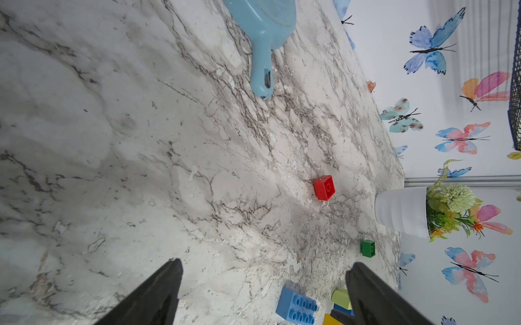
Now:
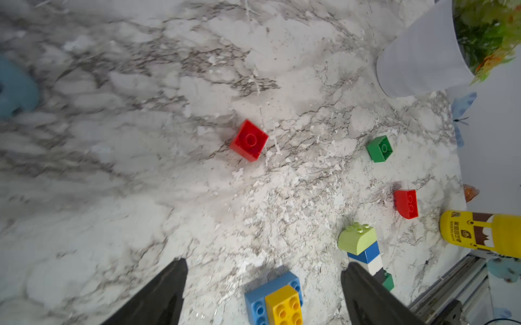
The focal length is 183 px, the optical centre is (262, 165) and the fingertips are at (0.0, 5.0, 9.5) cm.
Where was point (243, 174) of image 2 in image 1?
[311, 203]
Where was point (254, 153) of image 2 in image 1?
[328, 196]
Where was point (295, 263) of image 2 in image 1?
[309, 289]
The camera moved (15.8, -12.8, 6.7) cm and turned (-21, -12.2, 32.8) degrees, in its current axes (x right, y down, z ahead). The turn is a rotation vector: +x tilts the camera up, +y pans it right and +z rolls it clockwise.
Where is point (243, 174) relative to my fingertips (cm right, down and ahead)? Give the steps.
In image 1: (311, 203)
Lens distortion: small
With the camera's turn undone = (311, 203) rotated by (21, 12.2, -32.8) degrees = (351, 90)
Parallax in x = 351 - 243 = 108 px
Pixels from centre = 351 - 262 = 89 px
Depth = (focal length × move right - pixels from centre × move ahead) / parallax = (183 × 15.8 - 89 × 6.7) / 108 = (2891.4 - 596.3) / 108 = 2295.1 / 108 = 21.3 cm
Right of the camera = (x - centre x) × depth / focal length = (243 - 262) × 21.3 / 183 = -2.2 cm
Down from the camera = (y - centre y) × depth / focal length = (174 - 165) × 21.3 / 183 = 1.0 cm
Offset = (right, down, depth) - fingertips = (-2.2, 1.0, 21.3) - (0.0, 5.0, 9.5) = (-2.2, -4.0, 11.8) cm
Between the fingers? no
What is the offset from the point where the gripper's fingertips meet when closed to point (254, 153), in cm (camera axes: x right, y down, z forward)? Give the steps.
In image 1: (328, 196)
Lens distortion: small
With the camera's turn undone = (328, 196) rotated by (21, 12.2, -32.8) degrees = (366, 71)
Parallax in x = 366 - 254 = 112 px
Pixels from centre = 366 - 262 = 104 px
Depth = (focal length × move right - pixels from centre × move ahead) / parallax = (183 × 15.8 - 104 × 6.7) / 112 = (2891.4 - 696.8) / 112 = 2194.6 / 112 = 19.6 cm
Right of the camera = (x - centre x) × depth / focal length = (254 - 262) × 19.6 / 183 = -0.9 cm
Down from the camera = (y - centre y) × depth / focal length = (153 - 165) × 19.6 / 183 = -1.3 cm
Offset = (right, down, depth) - fingertips = (-0.9, -1.3, 19.6) - (0.0, 5.0, 9.5) = (-0.9, -6.3, 10.1) cm
Between the fingers? no
